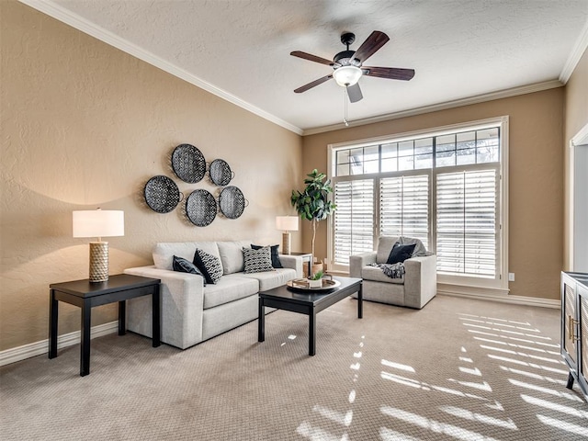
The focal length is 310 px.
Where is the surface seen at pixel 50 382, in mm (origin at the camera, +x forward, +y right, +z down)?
(2197, -1700, 1135)

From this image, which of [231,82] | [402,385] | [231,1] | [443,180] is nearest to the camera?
[402,385]

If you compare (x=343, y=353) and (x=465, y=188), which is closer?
(x=343, y=353)

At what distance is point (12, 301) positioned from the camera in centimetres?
254

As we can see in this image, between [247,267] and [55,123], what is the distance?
246 cm

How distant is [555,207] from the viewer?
412 cm

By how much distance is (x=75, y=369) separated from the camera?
2.39 metres

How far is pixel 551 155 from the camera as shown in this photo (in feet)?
13.6

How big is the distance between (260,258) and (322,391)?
7.35 feet

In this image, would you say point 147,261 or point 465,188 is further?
point 465,188

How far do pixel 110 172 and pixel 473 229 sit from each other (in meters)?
4.80

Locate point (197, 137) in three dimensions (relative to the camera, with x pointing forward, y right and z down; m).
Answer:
(4.15, -1.27, -1.10)

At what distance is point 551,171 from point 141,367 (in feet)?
17.1

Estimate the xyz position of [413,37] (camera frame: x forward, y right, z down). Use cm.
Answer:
(312, 119, -182)

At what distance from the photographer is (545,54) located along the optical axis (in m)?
3.46

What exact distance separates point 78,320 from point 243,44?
10.4 feet

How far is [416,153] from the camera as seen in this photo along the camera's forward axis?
5.30 m

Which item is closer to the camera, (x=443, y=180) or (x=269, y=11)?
(x=269, y=11)

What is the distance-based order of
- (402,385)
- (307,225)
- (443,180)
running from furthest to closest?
(307,225) > (443,180) > (402,385)

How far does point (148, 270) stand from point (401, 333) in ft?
8.56

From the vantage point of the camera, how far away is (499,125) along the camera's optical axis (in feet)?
15.1

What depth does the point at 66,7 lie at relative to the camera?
109 inches

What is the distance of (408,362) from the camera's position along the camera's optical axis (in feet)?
8.31
